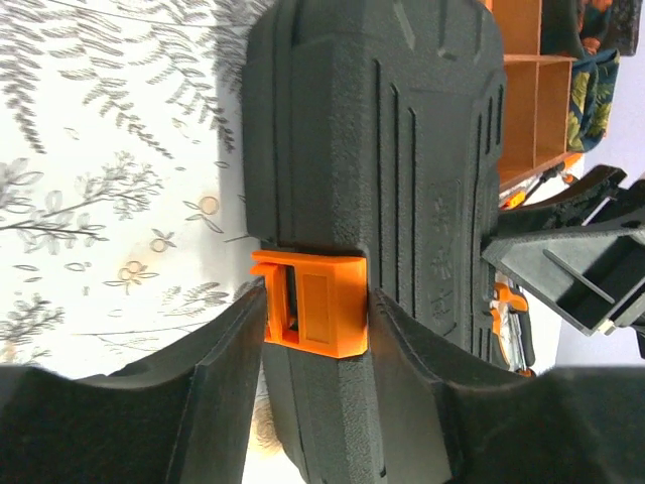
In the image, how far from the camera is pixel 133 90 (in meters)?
0.144

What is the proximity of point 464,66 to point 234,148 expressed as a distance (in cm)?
11.3

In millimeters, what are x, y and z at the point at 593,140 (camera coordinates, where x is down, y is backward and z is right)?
(-108, -392, 271)

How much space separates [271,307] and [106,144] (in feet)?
0.280

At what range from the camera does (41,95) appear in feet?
0.410

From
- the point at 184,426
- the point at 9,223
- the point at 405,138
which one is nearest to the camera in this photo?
the point at 184,426

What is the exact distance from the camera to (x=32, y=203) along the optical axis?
0.127 metres

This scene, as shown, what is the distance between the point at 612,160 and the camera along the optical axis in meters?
0.622

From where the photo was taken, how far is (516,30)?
11.28 inches

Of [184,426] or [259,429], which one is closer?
[184,426]

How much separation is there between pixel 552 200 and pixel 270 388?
23.0 cm

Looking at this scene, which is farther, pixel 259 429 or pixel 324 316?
pixel 259 429

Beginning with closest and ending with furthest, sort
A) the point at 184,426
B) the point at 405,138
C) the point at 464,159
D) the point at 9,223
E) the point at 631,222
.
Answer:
the point at 184,426 → the point at 9,223 → the point at 405,138 → the point at 464,159 → the point at 631,222

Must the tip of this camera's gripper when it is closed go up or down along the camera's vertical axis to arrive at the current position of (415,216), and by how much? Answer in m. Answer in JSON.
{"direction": "up", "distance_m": 0.032}

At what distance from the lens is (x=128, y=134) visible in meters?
0.145

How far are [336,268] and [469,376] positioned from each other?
74 mm

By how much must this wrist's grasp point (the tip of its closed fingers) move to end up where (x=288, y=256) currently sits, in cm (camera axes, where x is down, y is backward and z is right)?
(-1.5, -0.2, -1.0)

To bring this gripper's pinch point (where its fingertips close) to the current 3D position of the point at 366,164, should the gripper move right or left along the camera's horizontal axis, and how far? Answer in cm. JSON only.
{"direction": "right", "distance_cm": 1.8}

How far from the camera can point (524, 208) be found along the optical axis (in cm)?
26.8

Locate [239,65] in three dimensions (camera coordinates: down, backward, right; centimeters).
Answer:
(-8.1, -17.3, -3.8)

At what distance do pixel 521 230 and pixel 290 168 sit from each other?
18.4cm

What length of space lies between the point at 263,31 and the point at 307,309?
10.7cm

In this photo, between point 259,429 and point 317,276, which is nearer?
point 317,276

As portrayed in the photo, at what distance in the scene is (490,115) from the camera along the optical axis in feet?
0.674

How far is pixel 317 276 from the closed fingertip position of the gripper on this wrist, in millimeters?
10

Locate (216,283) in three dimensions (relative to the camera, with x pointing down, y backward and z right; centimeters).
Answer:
(1.7, -17.9, -5.0)

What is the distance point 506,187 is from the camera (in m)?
0.281
